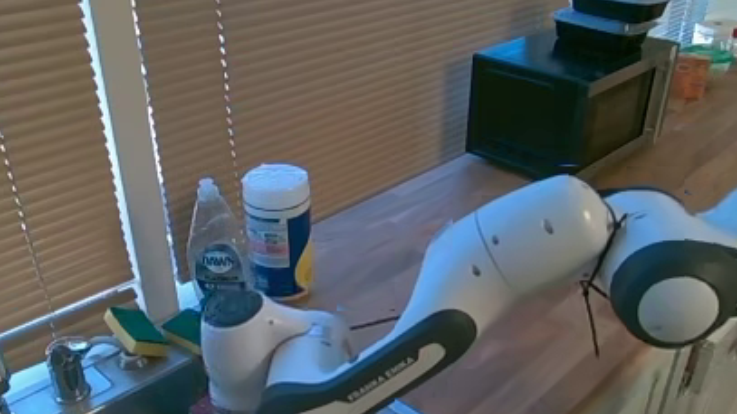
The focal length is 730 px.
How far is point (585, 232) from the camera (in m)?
0.690
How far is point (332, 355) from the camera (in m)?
0.817
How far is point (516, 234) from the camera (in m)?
0.706
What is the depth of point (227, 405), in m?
0.873
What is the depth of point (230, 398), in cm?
86.7
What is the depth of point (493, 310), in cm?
73.8
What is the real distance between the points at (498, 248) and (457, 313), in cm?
7.6
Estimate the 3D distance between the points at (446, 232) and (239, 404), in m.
0.323
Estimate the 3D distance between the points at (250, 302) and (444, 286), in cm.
22.9
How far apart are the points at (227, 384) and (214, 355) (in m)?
0.043
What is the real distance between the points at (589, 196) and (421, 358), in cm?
22.8
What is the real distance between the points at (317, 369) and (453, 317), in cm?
16.5
